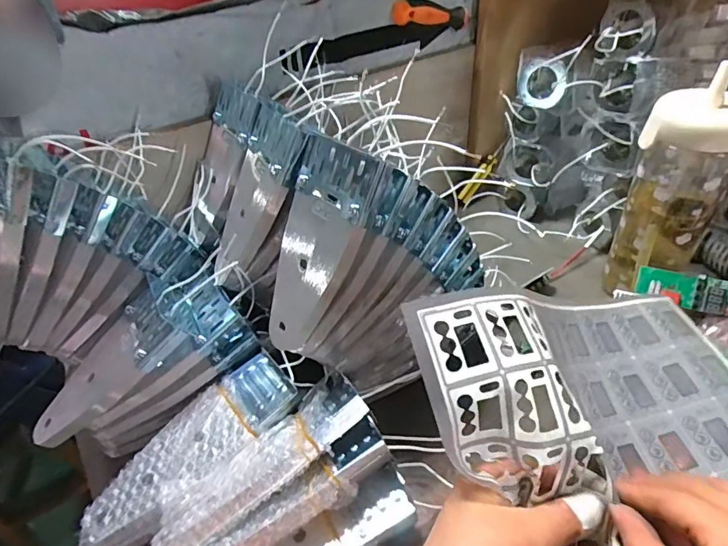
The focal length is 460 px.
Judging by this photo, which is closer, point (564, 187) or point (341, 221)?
point (341, 221)

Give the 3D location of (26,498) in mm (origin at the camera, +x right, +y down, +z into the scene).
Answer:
(-900, 601, 1214)

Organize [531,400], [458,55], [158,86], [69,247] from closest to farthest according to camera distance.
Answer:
[531,400], [69,247], [158,86], [458,55]

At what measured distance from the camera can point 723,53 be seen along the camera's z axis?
45.0cm

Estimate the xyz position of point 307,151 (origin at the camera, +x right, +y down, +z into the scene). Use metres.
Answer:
(-0.041, -0.088, 0.332)

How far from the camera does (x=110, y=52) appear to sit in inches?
15.04

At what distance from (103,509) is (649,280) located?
1.703ft

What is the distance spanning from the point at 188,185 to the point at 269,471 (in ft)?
0.921

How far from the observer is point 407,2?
49.3 centimetres

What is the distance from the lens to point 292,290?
1.119 feet

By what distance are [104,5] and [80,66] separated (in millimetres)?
55

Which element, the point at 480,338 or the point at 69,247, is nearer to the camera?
the point at 480,338

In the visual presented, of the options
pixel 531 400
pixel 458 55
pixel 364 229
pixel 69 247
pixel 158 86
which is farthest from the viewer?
pixel 458 55

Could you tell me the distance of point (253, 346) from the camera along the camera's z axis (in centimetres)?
40.8

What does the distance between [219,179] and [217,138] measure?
0.131ft

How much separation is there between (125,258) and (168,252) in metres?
0.035

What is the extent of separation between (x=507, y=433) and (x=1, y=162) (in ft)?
1.251

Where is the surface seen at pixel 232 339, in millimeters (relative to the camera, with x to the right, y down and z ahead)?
(-114, 57, 397)

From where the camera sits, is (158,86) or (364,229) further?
(158,86)

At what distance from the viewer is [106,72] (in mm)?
390

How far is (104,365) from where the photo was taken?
14.88 inches

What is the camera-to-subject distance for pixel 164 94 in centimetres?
42.4

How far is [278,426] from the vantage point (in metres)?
0.363
